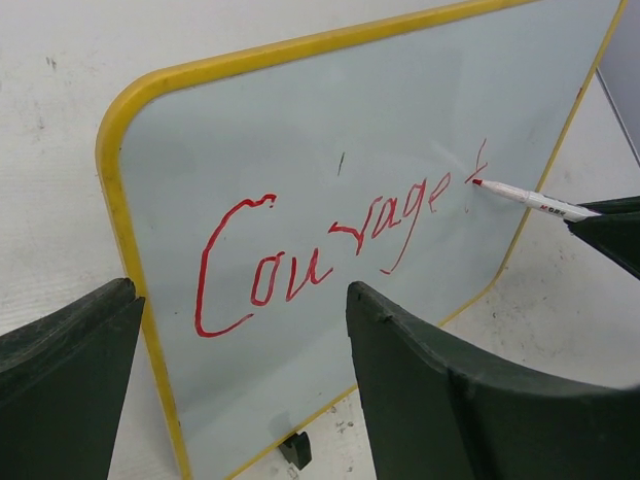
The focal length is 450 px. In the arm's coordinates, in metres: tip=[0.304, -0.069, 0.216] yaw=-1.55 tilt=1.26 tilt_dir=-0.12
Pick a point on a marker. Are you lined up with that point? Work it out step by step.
Marker: at (573, 212)
Spot straight below the gripper: (201, 312)
Error right in the picture ≈ 0.230 m
Error up in the picture ≈ 0.075 m
Picture right, in the arm's axes = (cos(yaw), sin(yaw)) = (cos(-1.55), sin(-1.55)) = (0.021, -1.000)
Picture up, in the arm's axes = (-sin(yaw), cos(yaw)) = (1.000, 0.021)
Move = error right × picture right + error up × picture up = 0.230 × (0.021, -1.000) + 0.075 × (1.000, 0.021) = (0.080, -0.228) m
Goal = tip + move = (0.304, -0.069) + (0.080, -0.228) = (0.384, -0.297) m
Distance to move = √(0.080² + (-0.228)²) = 0.242 m
Lined up (within 0.02 m)? 0.242 ≥ 0.02, so no
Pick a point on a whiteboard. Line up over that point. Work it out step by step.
Whiteboard: at (291, 152)
Spot straight below the gripper: (201, 312)
Error right in the picture ≈ 0.020 m
Error up in the picture ≈ 0.057 m
Picture right, in the arm's axes = (cos(yaw), sin(yaw)) = (cos(-1.55), sin(-1.55)) = (0.021, -1.000)
Picture up, in the arm's axes = (-sin(yaw), cos(yaw)) = (1.000, 0.021)
Move = error right × picture right + error up × picture up = 0.020 × (0.021, -1.000) + 0.057 × (1.000, 0.021) = (0.057, -0.019) m
Goal = tip + move = (0.304, -0.069) + (0.057, -0.019) = (0.361, -0.088) m
Distance to move = √(0.057² + (-0.019)²) = 0.060 m
Lined up already (within 0.02 m)? 0.060 ≥ 0.02, so no
